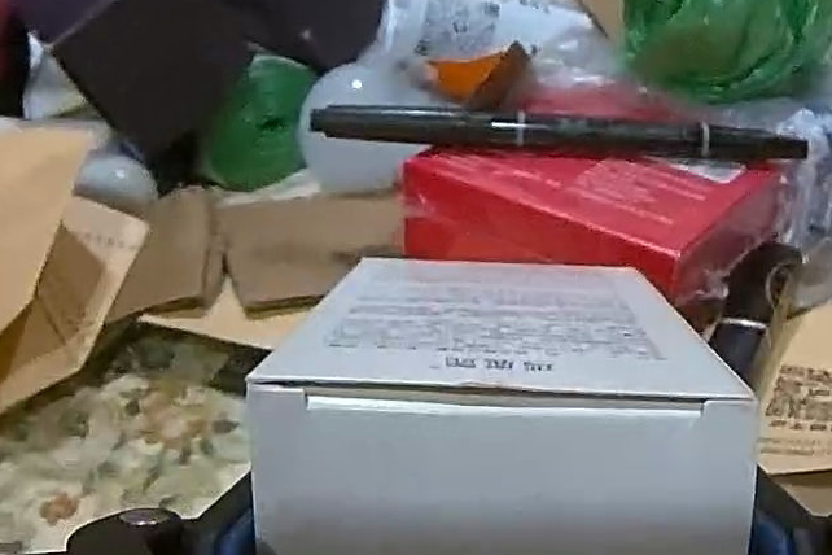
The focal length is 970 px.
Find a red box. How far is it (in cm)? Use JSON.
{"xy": [679, 223], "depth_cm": 24.5}
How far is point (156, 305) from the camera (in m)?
0.264
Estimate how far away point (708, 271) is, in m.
0.249
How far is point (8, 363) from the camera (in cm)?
24.4
